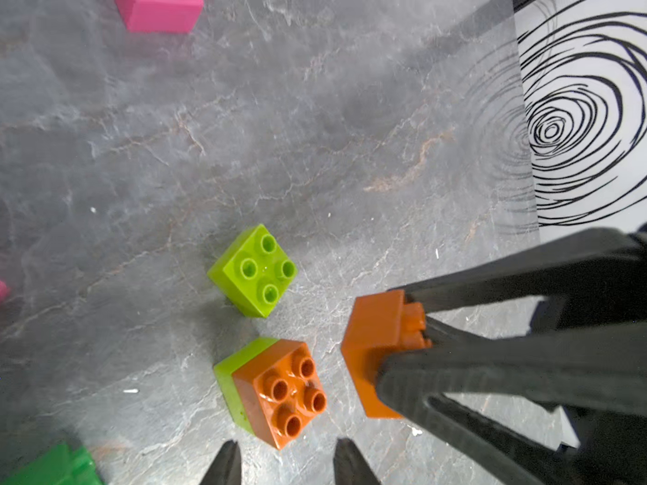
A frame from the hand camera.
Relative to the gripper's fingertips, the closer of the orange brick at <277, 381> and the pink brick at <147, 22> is the orange brick.
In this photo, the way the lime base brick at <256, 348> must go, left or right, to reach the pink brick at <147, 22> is left.
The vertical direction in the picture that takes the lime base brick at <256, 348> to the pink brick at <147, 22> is up.
